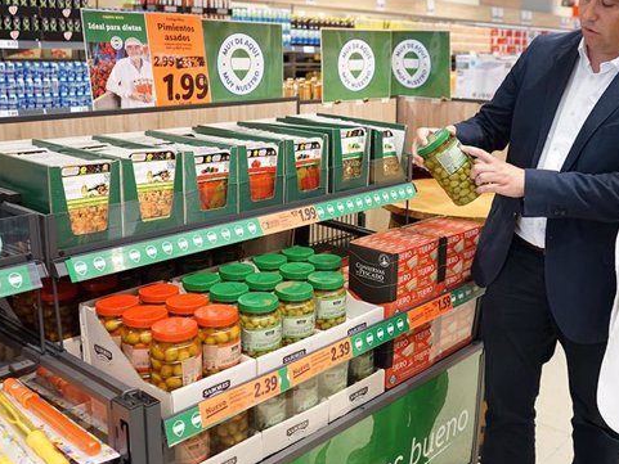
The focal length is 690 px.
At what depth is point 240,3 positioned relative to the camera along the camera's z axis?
8731mm

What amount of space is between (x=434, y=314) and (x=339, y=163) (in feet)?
1.94

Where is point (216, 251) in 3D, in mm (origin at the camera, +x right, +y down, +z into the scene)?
(-299, 62, 2265)

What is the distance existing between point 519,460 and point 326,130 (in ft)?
4.28

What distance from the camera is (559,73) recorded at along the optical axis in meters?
1.99

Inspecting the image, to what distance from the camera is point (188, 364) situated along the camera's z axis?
5.10ft

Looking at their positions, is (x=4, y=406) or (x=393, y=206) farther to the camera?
(x=393, y=206)

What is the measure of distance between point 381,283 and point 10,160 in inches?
41.6

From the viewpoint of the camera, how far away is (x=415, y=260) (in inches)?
83.3

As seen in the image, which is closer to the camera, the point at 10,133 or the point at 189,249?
the point at 189,249

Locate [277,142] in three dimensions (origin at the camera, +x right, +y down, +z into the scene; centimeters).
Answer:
(-9, -25, 192)

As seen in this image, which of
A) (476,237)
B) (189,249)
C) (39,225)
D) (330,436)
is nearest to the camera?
(39,225)

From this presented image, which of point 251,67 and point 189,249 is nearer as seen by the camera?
point 189,249

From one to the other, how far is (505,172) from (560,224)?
262mm

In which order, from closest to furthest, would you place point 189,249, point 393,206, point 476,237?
point 189,249 → point 476,237 → point 393,206

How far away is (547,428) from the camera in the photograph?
3245 mm

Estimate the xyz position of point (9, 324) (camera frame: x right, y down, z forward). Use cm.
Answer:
(-74, 23, 178)

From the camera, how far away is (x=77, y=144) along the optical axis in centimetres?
189

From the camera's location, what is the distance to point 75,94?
6.17 meters

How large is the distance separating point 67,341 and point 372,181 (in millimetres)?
1017

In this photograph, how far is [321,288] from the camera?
189cm

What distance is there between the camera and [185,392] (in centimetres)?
153

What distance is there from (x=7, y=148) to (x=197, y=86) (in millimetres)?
748
